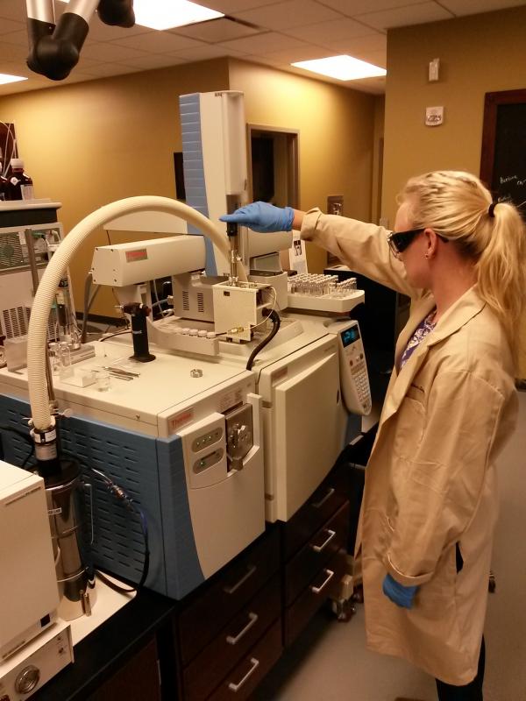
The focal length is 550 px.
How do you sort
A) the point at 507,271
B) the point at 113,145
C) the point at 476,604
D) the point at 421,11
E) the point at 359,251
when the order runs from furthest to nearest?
1. the point at 113,145
2. the point at 421,11
3. the point at 359,251
4. the point at 476,604
5. the point at 507,271

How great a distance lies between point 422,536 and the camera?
3.95ft

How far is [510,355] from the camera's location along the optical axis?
1213 mm

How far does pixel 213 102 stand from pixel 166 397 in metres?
0.81

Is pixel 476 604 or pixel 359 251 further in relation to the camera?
pixel 359 251

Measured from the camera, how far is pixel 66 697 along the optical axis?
3.26ft

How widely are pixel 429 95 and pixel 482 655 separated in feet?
12.4

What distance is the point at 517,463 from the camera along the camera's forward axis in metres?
3.10

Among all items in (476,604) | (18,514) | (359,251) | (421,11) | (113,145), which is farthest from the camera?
(113,145)

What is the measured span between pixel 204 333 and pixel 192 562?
0.59 meters

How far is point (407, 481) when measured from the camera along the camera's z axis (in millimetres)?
1241

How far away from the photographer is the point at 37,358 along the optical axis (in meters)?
1.04

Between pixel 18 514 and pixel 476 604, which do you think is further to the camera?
pixel 476 604

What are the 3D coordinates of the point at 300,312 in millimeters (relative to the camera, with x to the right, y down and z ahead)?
(128, -131, 1897)

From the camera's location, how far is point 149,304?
1.54 meters

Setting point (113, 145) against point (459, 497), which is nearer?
point (459, 497)

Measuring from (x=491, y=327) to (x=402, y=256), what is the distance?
10.8 inches

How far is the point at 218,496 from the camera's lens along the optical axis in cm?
127

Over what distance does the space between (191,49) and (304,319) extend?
3.51 metres

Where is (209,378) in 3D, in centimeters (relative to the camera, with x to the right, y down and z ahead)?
(-13, 7, 133)

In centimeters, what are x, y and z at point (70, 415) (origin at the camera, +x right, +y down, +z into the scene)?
(-44, 15, 125)

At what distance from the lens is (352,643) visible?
197 cm

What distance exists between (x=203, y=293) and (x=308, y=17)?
9.66ft
